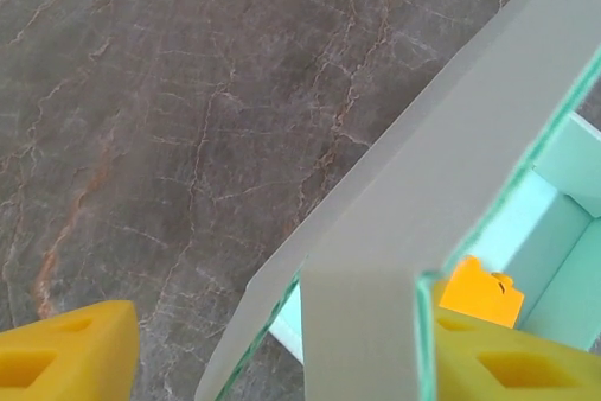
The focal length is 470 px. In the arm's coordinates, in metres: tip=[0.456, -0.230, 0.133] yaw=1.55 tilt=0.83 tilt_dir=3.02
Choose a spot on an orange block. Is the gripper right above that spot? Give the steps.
Orange block: at (478, 293)
Where the gripper would land: (238, 326)
Gap right in the picture: about 0.101 m
Gap up in the picture: about 0.012 m
Picture right, in the arm's axes = (cos(yaw), sin(yaw)) = (cos(1.55), sin(1.55)) = (0.021, 1.000)
Picture up, in the arm's axes = (-sin(yaw), cos(yaw)) = (-1.000, 0.021)
Move = gap right * picture right + gap up * picture up = 0.101 * (0.021, 1.000) + 0.012 * (-1.000, 0.021) = (-0.010, 0.101) m
Goal = tip + move = (0.456, -0.230) + (-0.010, 0.101) = (0.446, -0.129) m
Length of the move = sqrt((-0.010)^2 + 0.101^2) = 0.101 m
Lined up (within 0.02 m)? 0.101 >= 0.02, so no
